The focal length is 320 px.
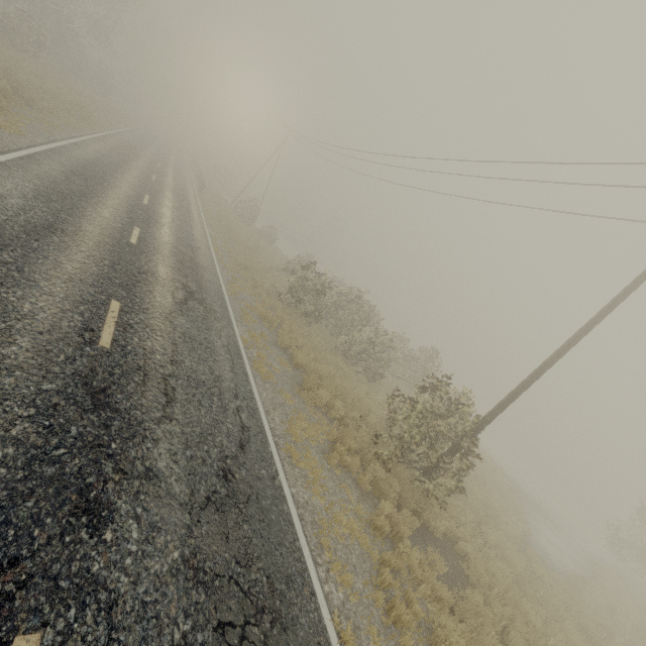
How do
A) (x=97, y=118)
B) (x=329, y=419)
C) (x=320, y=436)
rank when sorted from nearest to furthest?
(x=320, y=436), (x=329, y=419), (x=97, y=118)

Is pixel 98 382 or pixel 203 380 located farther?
pixel 203 380

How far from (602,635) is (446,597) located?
10.2m

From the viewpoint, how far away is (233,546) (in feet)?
14.6

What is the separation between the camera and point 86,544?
3.31 metres

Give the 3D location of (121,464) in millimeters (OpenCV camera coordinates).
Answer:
(-2645, 1863, 4242)

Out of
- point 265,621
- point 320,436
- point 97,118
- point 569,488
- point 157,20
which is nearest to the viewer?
point 265,621

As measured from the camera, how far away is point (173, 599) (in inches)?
136

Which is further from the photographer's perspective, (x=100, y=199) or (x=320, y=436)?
(x=100, y=199)

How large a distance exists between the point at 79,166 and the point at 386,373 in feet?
65.3

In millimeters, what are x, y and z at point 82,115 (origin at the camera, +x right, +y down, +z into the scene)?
(-16082, -13857, 21578)

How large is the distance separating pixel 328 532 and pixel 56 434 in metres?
4.94

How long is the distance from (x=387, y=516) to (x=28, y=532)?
7.32 metres

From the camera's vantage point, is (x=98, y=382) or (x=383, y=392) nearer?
(x=98, y=382)

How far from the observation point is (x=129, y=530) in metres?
3.70

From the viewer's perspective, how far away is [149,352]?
650 centimetres

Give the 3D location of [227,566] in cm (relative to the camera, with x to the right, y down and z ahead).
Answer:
(-123, 315, 417)

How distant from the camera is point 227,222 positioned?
26969mm

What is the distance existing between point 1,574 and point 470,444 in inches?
395
